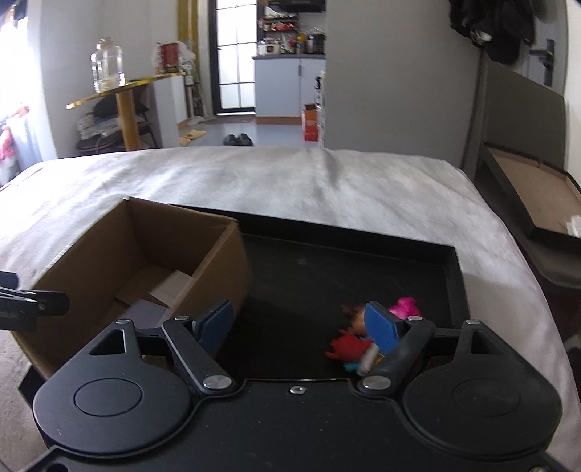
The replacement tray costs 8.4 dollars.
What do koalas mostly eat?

Koalas mostly eat eucalyptus leaves.

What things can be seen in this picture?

There is an open cardboard box, a black tray holding a few small colourful items, a covered table, a black gripper, and a room with cabinets and a pair of shoes behind.

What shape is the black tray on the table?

Rectangular

From the black tray at [458, 276], how far is the spot at [418, 233], in inches?

5.2 inches.

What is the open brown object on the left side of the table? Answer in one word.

Box

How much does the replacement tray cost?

The replacement tray costs 8.4 dollars.

How far into the scene is the spot at [355, 184], counting from the camera, in inches?

20.3 inches.

